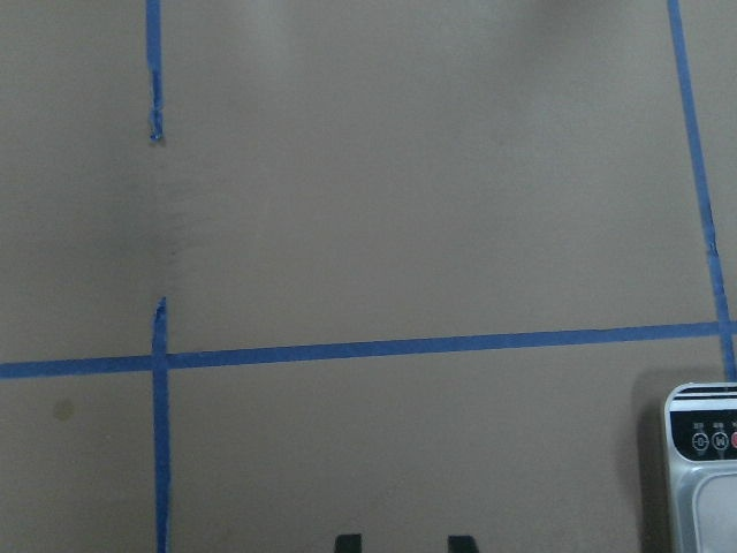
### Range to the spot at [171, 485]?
0.341 m.

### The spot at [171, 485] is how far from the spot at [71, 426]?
0.073 m.

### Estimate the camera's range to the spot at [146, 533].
0.335 m.

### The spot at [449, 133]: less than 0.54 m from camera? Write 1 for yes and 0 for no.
1

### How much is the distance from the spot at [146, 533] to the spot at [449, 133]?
0.336 m.

